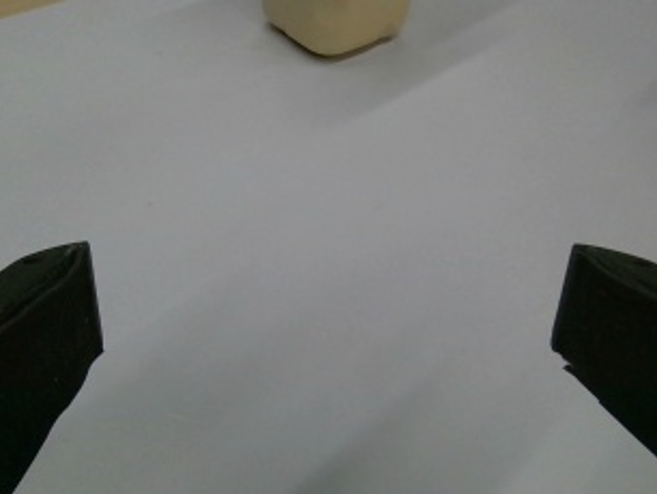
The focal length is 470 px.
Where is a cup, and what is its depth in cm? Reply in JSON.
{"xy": [333, 24], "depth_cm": 27.8}
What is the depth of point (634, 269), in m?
0.080
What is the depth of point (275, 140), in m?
0.252
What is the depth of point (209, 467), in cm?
15.0
